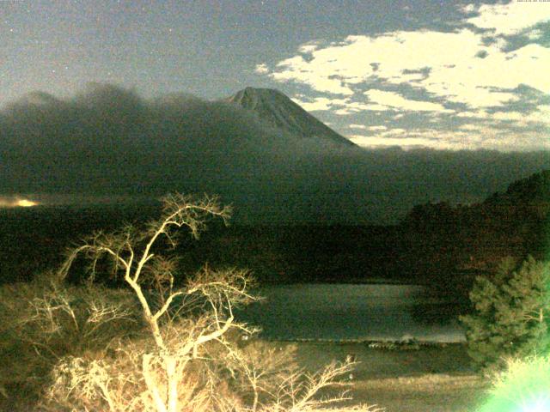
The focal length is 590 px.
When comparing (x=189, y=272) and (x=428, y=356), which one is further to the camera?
(x=189, y=272)

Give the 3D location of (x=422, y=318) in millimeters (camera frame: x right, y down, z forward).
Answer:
(15396, 11805, 61344)

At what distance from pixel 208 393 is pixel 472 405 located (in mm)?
9705

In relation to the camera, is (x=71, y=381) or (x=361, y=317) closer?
(x=71, y=381)

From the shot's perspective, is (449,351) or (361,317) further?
(361,317)

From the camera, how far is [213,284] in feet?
26.0

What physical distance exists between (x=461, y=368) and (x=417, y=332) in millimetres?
21981

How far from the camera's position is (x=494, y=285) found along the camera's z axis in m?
20.5

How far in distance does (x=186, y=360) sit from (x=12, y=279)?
34.4 metres

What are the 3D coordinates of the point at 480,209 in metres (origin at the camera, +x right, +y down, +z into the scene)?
(23.68, 0.44, 67.56)

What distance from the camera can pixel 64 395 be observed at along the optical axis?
11586mm

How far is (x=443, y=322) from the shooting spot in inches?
2311

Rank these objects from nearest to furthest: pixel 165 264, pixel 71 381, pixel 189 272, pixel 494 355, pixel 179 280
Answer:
1. pixel 71 381
2. pixel 165 264
3. pixel 494 355
4. pixel 179 280
5. pixel 189 272

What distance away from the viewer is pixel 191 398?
452 inches

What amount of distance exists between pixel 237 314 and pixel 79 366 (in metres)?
46.4

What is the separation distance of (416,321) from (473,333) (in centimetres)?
4047

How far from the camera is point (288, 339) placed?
41.9 meters

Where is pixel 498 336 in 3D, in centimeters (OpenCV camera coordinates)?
(725, 424, 1902)

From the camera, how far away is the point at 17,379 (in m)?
16.1

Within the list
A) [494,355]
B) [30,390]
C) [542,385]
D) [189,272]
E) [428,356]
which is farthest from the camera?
[189,272]

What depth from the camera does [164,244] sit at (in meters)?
55.8

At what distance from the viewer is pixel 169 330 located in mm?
10336

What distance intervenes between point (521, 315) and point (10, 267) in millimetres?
37728
